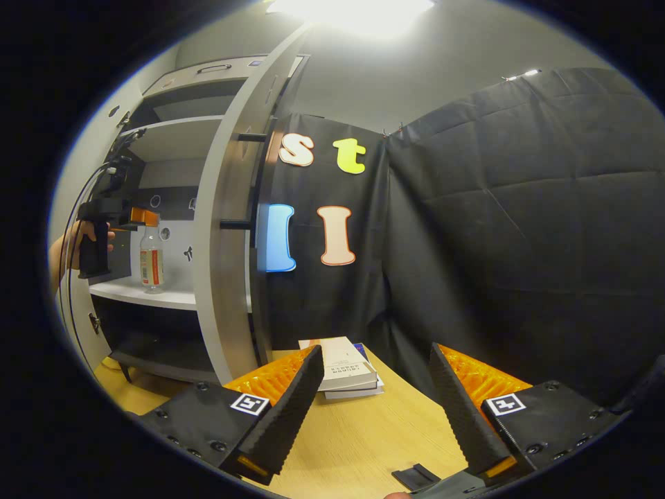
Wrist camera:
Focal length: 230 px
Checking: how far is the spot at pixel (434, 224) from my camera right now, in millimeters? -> About 862 mm
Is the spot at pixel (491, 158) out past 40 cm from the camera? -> Yes
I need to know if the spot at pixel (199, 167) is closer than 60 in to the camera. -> Yes
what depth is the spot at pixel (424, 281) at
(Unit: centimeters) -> About 89.3 cm
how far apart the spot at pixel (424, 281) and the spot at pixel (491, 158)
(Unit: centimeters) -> About 65.1 cm
